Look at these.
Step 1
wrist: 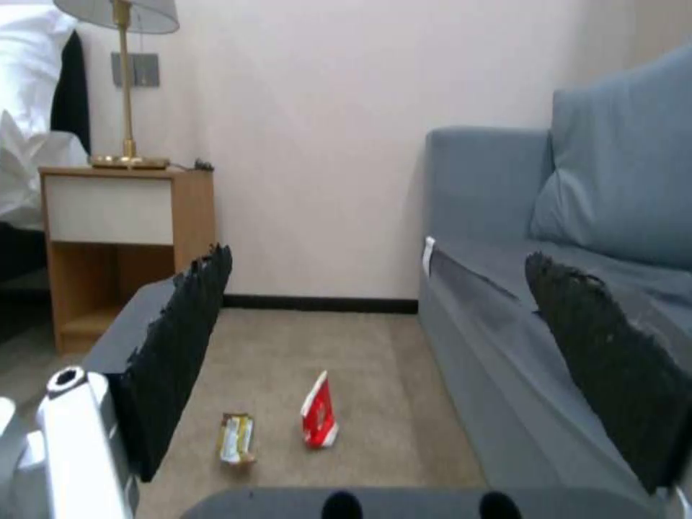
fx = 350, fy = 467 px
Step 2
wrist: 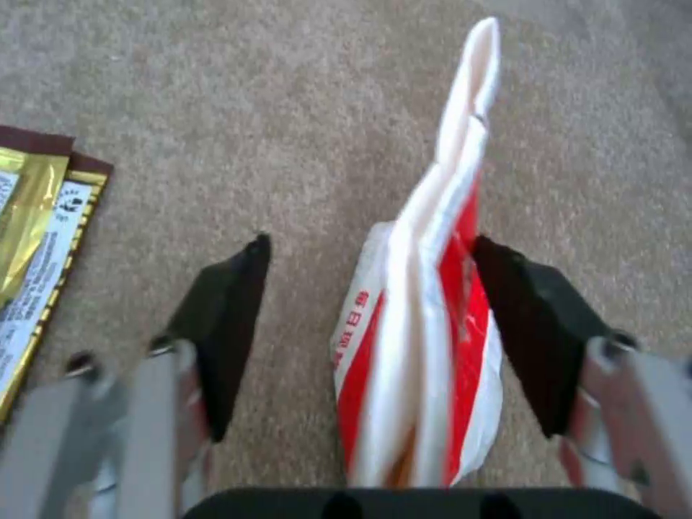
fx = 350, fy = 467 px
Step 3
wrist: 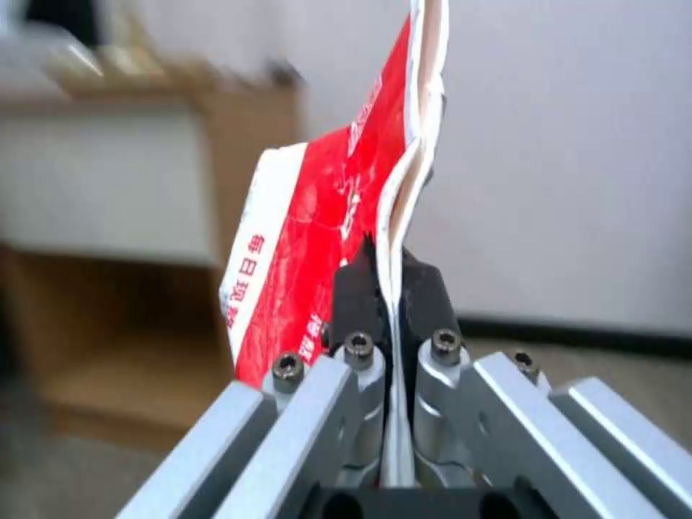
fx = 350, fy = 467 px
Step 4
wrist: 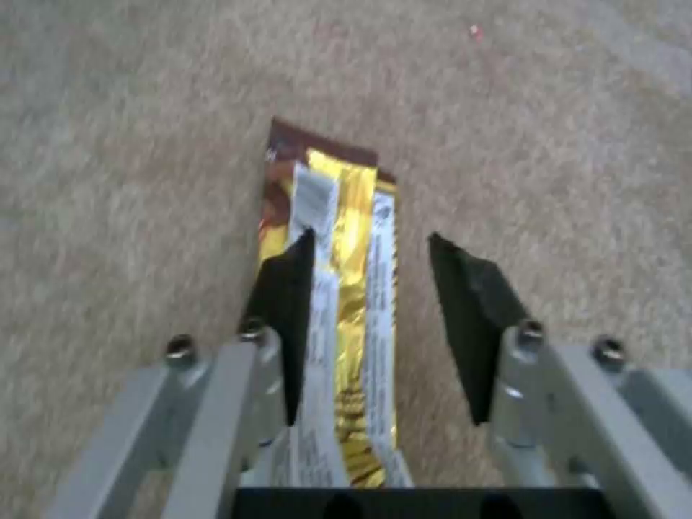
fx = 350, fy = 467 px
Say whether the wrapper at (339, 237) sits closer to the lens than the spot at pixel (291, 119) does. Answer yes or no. yes
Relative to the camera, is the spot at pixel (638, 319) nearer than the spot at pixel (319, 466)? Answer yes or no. no
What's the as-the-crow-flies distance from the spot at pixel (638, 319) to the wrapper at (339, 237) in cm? 16.9
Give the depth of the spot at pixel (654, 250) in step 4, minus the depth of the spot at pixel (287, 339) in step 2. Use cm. 5.7
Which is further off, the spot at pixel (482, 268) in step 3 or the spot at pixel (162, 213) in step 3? spot at pixel (482, 268) in step 3
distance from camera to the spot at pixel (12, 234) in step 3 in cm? 48.6
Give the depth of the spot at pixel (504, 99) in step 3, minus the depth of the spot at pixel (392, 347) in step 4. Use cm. 51.6
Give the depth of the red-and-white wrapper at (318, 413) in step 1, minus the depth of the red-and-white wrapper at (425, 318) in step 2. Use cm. 71.5
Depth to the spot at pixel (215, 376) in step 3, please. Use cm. 62.9
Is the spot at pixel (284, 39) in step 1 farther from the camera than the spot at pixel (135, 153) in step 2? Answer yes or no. yes
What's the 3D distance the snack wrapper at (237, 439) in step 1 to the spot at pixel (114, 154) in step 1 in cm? 110.8
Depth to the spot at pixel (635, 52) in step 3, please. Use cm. 61.5
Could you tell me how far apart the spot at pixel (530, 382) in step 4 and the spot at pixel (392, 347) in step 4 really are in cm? 8.7
